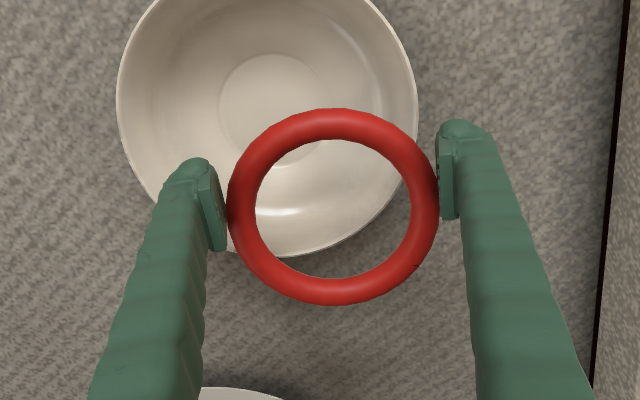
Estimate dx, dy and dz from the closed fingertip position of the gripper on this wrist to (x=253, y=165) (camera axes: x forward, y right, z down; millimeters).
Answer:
(-14, -37, -5)

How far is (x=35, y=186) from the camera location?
0.333 m

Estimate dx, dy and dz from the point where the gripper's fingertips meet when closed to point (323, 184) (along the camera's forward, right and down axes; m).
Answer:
(0.081, -0.001, 0.001)

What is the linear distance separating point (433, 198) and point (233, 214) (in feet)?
0.341

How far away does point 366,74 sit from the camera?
283 mm

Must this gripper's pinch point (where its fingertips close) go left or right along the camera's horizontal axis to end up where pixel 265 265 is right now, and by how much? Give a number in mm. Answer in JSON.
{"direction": "left", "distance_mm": 34}

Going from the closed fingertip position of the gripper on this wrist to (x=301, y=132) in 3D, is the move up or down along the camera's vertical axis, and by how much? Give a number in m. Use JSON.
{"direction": "up", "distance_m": 0.020}

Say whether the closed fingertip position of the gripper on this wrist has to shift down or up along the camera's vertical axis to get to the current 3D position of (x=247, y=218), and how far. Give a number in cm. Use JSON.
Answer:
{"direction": "down", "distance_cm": 2.2}

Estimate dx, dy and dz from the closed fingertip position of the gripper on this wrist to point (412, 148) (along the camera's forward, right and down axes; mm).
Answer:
(-17, 42, -13)

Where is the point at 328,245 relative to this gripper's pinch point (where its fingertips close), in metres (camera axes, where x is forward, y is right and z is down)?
(0.058, 0.002, 0.043)

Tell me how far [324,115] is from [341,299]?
10.5 centimetres

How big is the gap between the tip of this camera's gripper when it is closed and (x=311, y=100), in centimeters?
8.7

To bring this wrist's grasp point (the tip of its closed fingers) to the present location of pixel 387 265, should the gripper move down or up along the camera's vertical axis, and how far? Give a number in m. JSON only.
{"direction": "down", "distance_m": 0.049}

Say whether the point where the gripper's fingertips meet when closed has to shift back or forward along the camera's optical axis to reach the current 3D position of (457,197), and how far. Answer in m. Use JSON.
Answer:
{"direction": "back", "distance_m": 0.040}

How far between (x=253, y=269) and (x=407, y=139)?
0.356 ft

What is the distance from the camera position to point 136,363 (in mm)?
97

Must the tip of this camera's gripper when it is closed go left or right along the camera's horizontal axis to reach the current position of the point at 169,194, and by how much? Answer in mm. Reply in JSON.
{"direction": "left", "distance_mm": 73}

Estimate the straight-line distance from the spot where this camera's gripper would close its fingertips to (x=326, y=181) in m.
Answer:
0.080

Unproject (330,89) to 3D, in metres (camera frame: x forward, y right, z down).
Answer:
(0.295, 0.007, -0.074)

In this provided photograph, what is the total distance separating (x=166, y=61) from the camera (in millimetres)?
276
